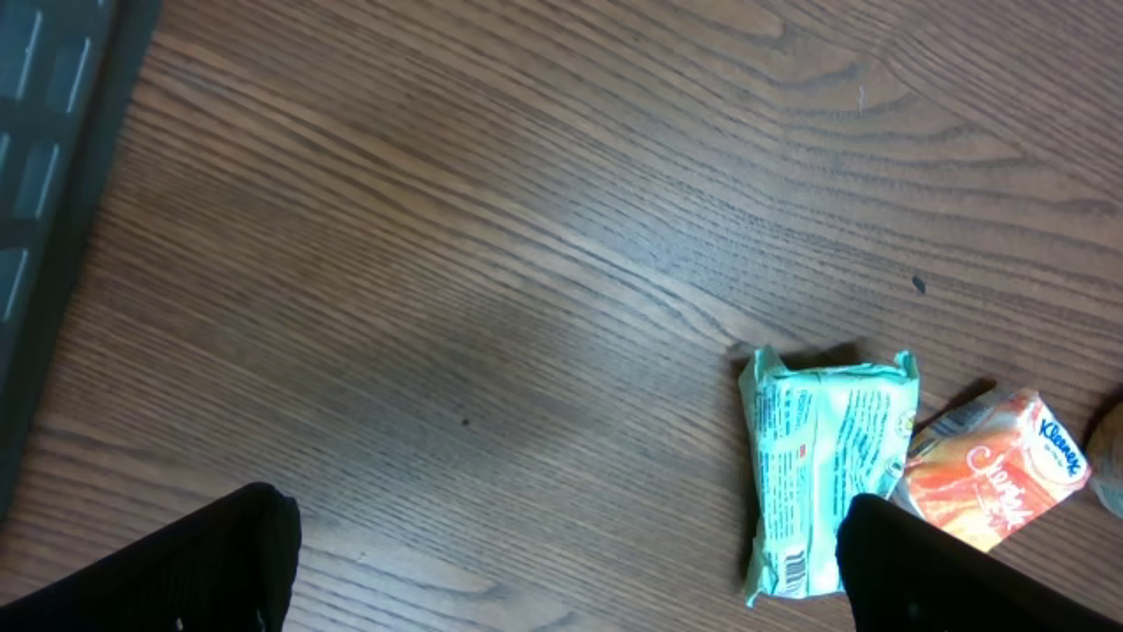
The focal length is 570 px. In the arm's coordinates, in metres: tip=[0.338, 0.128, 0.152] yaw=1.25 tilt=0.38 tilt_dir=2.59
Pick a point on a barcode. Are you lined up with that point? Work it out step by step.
Barcode: pixel (797, 560)
Spot straight below the gripper: (528, 362)
Offset right in the picture: about 0.119 m
Offset up in the picture: about -0.086 m
Picture right, in the arm's axes = (cos(yaw), sin(yaw)) = (cos(1.25), sin(1.25)) = (0.315, 0.949)
Picture up, in the arm's axes = (-sin(yaw), cos(yaw)) = (-0.949, 0.315)
Move = offset right * picture right + offset up * picture up = 0.119 * (0.315, 0.949) + (-0.086) * (-0.949, 0.315) = (0.119, 0.086) m
New position = tip + move = (0.338, 0.128) + (0.119, 0.086) = (0.457, 0.214) m
Length of the move = sqrt(0.119^2 + 0.086^2) = 0.147 m
Lined up (within 0.02 m)? 0.147 >= 0.02, so no
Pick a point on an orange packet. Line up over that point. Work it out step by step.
Orange packet: pixel (995, 466)
Spot straight below the gripper: (528, 362)
Offset right in the picture: about 0.206 m
Offset up in the picture: about -0.042 m
Picture right, in the arm's axes = (cos(yaw), sin(yaw)) = (cos(1.25), sin(1.25)) = (0.315, 0.949)
Picture up, in the arm's axes = (-sin(yaw), cos(yaw)) = (-0.949, 0.315)
Move = offset right * picture right + offset up * picture up = 0.206 * (0.315, 0.949) + (-0.042) * (-0.949, 0.315) = (0.105, 0.182) m
New position = tip + move = (0.338, 0.128) + (0.105, 0.182) = (0.443, 0.310) m
Length of the move = sqrt(0.105^2 + 0.182^2) = 0.210 m
Lined up before the move (within 0.02 m)? 0.210 >= 0.02, so no
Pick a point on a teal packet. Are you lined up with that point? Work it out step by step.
Teal packet: pixel (829, 415)
Spot straight below the gripper: (528, 362)
Offset right in the picture: about 0.126 m
Offset up in the picture: about -0.018 m
Picture right, in the arm's axes = (cos(yaw), sin(yaw)) = (cos(1.25), sin(1.25)) = (0.315, 0.949)
Picture up, in the arm's axes = (-sin(yaw), cos(yaw)) = (-0.949, 0.315)
Move = offset right * picture right + offset up * picture up = 0.126 * (0.315, 0.949) + (-0.018) * (-0.949, 0.315) = (0.057, 0.114) m
New position = tip + move = (0.338, 0.128) + (0.057, 0.114) = (0.395, 0.242) m
Length of the move = sqrt(0.057^2 + 0.114^2) = 0.127 m
Lined up (within 0.02 m)? 0.127 >= 0.02, so no
